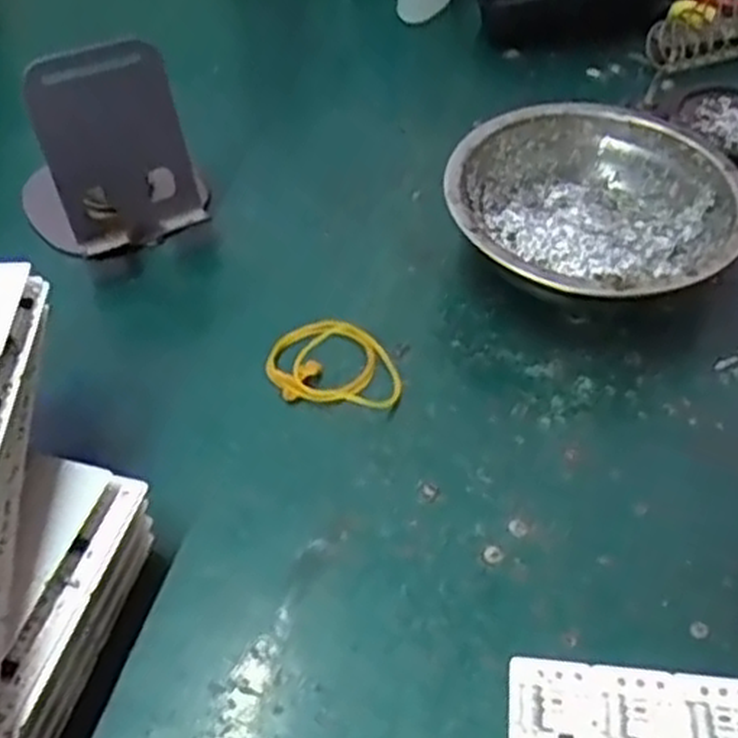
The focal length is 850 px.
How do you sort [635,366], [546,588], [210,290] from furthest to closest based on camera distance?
[210,290] → [635,366] → [546,588]

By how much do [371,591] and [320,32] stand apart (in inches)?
19.34

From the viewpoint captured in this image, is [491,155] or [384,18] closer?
[491,155]

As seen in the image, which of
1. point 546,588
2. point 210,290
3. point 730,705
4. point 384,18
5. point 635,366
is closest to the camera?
point 730,705

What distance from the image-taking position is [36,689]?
0.776 feet

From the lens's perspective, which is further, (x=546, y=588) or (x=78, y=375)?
(x=78, y=375)

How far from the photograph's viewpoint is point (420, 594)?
28.4cm

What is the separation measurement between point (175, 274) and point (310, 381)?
0.304 ft

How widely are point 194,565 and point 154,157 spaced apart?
18.9 centimetres

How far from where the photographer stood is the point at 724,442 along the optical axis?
1.057 ft

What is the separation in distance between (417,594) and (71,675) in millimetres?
111

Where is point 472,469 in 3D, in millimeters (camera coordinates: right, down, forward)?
(39, 38, 319)

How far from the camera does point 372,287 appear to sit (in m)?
0.389

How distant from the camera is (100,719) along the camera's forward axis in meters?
0.260

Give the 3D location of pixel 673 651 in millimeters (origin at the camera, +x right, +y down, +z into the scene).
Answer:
(99, 92, 271)

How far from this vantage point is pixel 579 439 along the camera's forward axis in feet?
1.070

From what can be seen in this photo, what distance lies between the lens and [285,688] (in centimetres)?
26.5

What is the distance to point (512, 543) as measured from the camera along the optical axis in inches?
11.75

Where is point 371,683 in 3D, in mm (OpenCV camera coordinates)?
(1, 99, 264)

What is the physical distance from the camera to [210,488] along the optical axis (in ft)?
1.029

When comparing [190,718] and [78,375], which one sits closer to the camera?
[190,718]

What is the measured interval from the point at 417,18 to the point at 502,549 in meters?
0.362

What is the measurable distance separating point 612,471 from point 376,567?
0.321 ft
